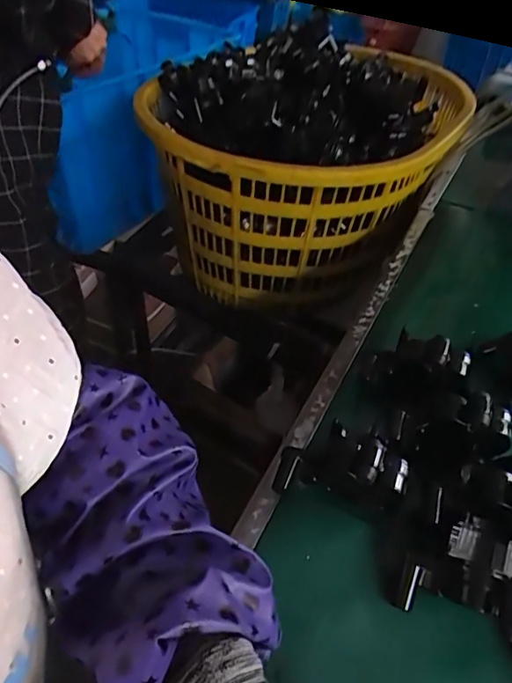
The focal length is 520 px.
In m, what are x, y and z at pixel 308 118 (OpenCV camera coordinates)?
(0.082, -0.351, 0.811)

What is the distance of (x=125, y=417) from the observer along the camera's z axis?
1.028ft

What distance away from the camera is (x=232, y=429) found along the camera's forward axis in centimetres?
118.4

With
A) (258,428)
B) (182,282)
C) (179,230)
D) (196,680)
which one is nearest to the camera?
(196,680)

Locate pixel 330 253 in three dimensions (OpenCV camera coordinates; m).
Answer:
(0.113, -0.135, 0.785)

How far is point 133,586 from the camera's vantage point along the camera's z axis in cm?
26.8

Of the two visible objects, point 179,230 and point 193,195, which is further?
point 179,230

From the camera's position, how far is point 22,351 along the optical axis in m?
0.264

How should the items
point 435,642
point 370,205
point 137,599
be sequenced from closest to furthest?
point 137,599 < point 435,642 < point 370,205

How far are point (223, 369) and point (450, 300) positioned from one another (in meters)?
0.806

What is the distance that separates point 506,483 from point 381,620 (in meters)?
0.127

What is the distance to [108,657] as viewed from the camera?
23.5cm

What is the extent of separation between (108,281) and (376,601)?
904 mm

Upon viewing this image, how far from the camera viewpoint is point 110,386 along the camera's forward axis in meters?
0.335

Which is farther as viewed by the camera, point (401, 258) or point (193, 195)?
point (193, 195)

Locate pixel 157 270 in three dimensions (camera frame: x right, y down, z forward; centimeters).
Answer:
(-18.9, -13.6, 99.3)

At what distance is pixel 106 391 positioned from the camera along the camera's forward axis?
1.086ft

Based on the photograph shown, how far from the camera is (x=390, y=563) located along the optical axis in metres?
0.356

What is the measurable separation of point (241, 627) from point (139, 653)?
4.7 centimetres

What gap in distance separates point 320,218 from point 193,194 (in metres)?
0.192

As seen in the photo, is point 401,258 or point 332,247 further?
point 332,247

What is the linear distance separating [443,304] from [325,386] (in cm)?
20.3

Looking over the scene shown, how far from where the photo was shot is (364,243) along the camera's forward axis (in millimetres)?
797
